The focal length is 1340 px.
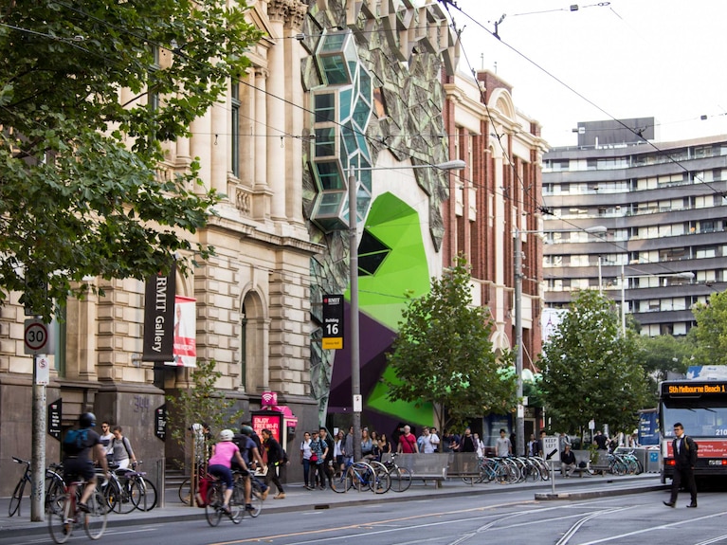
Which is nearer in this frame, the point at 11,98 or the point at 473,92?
the point at 11,98

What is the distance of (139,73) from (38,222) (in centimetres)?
292

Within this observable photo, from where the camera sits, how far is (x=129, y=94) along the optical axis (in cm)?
3471

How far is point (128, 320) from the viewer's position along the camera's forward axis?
3381 centimetres

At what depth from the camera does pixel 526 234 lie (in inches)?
2851

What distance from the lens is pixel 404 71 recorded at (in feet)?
178

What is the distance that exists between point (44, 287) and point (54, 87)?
9.76 ft

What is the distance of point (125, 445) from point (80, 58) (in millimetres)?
10044

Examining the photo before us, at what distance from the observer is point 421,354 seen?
44963 mm

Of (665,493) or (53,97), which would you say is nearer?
(53,97)

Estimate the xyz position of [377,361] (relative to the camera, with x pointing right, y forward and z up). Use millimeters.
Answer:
(535, 50603, -3352)

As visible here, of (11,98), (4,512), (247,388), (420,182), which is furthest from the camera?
(420,182)

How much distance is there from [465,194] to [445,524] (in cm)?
4228

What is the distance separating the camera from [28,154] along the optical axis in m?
19.4

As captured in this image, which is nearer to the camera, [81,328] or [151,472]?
[151,472]

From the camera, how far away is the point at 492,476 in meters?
40.9

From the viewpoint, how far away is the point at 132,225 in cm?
2023

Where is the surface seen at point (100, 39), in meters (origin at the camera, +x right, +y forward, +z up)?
(-3.77, 19.27, 3.35)

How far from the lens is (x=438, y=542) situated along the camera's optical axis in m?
17.4

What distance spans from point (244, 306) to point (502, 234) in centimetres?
2864

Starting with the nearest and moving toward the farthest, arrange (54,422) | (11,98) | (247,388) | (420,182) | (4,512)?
(11,98), (4,512), (54,422), (247,388), (420,182)

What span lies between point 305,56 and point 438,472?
15586 millimetres

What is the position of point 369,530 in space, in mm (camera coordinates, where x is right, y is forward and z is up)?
(84, 19909, -3816)
